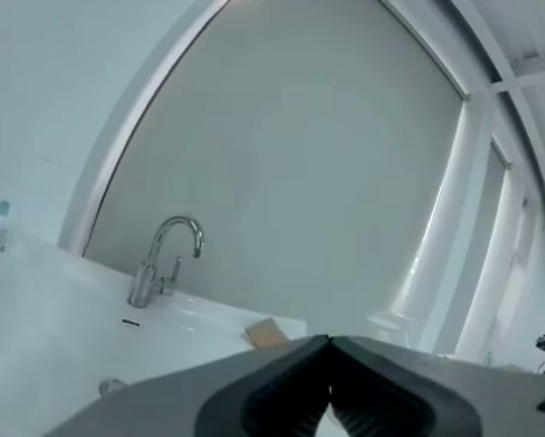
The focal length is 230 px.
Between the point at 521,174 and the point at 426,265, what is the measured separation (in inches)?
71.76

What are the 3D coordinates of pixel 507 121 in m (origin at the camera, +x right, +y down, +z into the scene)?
(1.958, -0.889, 1.290)

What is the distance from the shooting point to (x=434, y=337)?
1.10 meters

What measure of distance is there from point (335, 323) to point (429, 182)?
1032 millimetres

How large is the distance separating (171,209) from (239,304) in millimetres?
430

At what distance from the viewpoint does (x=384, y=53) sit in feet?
3.45

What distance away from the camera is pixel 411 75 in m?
1.13

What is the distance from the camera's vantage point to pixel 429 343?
1.09 m

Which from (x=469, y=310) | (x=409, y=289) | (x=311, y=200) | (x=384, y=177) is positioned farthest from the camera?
(x=469, y=310)

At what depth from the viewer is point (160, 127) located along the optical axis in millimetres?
770

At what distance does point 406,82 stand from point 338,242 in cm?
104.3

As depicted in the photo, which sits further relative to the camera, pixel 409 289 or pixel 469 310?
pixel 469 310

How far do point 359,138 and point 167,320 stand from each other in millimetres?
1046

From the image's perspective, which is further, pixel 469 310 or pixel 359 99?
pixel 469 310

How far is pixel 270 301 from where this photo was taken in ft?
3.07

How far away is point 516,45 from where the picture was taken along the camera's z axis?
90.3 cm

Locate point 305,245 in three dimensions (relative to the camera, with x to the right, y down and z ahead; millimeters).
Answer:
(138, 115, 973)

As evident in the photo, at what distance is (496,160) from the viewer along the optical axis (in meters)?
1.56

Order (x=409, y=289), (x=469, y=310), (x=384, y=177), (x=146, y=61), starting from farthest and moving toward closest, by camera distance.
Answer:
(x=469, y=310) > (x=409, y=289) > (x=384, y=177) > (x=146, y=61)

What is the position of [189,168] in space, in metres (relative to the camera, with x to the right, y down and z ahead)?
(-0.289, -0.173, 0.810)

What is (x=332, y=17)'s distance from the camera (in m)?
0.94

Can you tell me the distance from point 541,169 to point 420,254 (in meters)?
2.17
